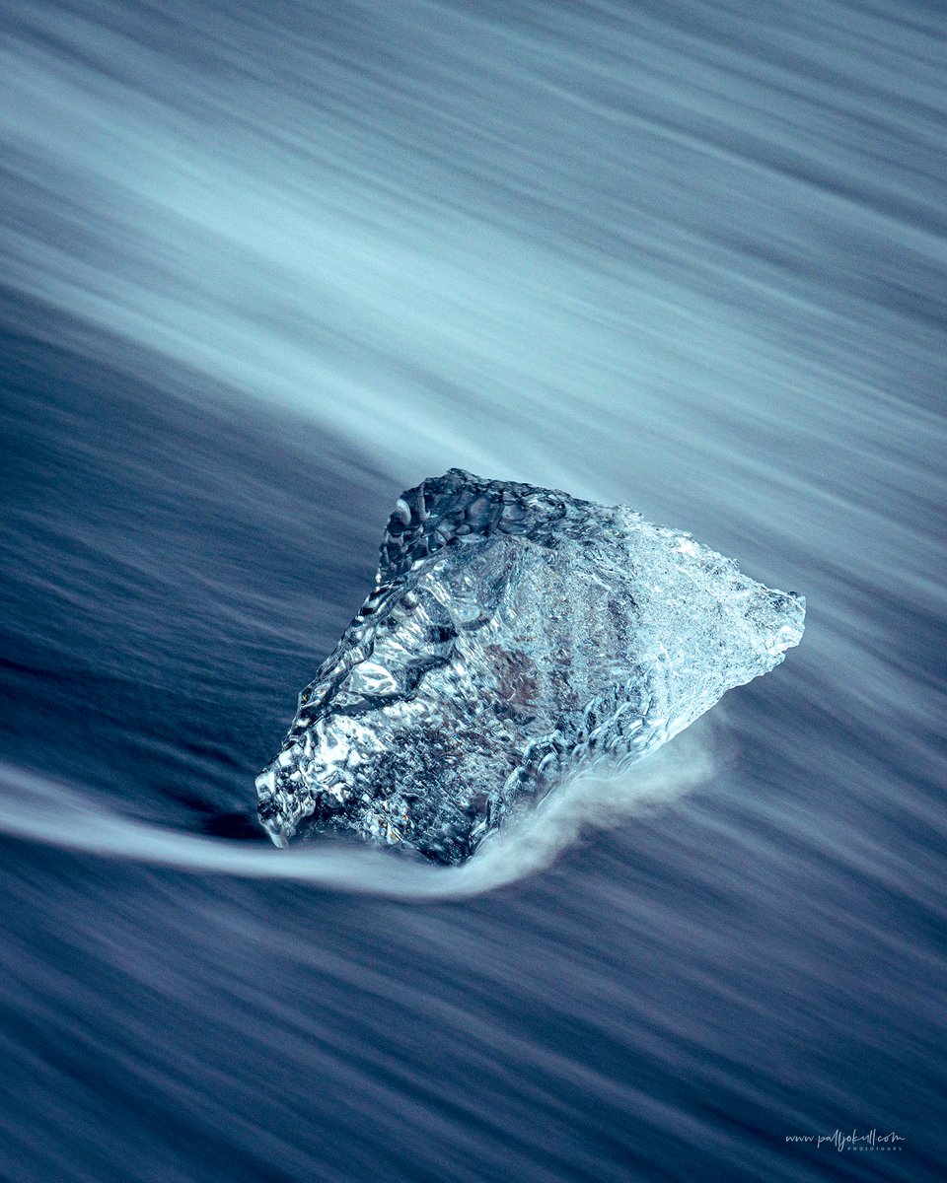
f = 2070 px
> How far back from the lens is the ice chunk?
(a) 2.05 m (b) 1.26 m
a
